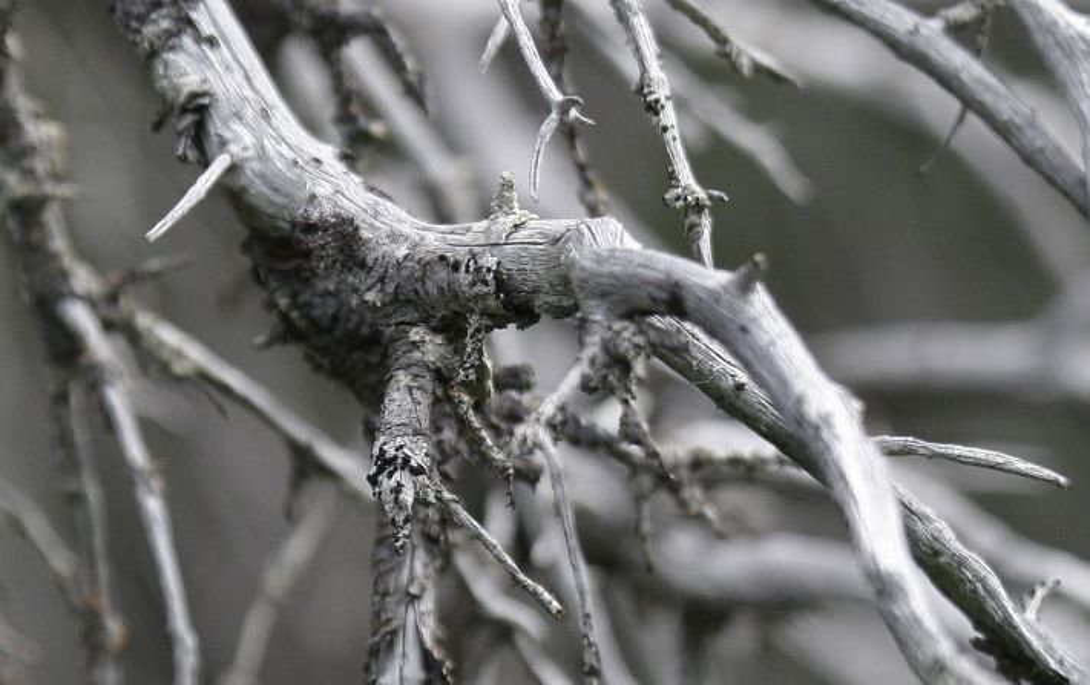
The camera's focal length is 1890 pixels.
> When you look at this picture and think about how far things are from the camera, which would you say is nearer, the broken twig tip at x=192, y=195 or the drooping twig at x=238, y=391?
the broken twig tip
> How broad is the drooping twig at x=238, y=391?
about 0.014 m
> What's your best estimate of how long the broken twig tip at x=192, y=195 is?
about 0.043 m
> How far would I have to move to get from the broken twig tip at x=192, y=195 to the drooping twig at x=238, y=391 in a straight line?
about 0.242 m
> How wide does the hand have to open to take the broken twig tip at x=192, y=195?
about 0.006 m
